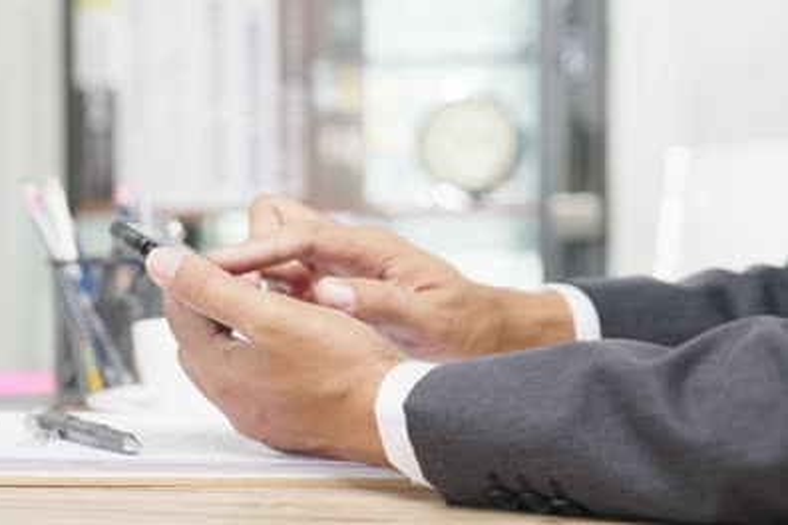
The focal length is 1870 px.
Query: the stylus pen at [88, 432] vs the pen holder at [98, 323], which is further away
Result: Of the two, the stylus pen at [88, 432] and the pen holder at [98, 323], the farther is the pen holder.
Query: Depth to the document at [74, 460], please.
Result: The document at [74, 460] lies at roughly 101.9 centimeters from the camera.
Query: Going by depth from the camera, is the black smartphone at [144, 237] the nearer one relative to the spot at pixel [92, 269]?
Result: Yes
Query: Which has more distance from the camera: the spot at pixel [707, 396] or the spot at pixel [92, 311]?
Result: Of the spot at pixel [92, 311] and the spot at pixel [707, 396], the more remote from the camera is the spot at pixel [92, 311].
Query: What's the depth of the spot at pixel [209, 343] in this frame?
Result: The spot at pixel [209, 343] is at a depth of 103.2 centimeters.
